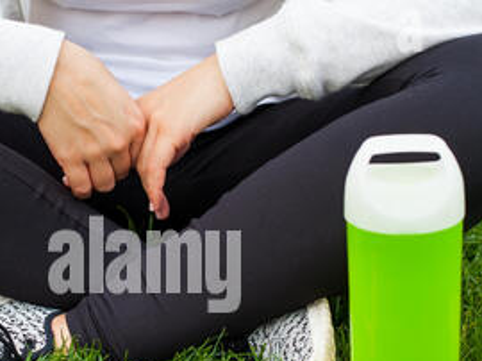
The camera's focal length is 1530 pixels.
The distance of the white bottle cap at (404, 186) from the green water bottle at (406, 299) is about 8 cm.
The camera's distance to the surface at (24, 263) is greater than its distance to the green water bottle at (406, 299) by 27 cm.
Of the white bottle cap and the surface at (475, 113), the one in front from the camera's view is the white bottle cap.
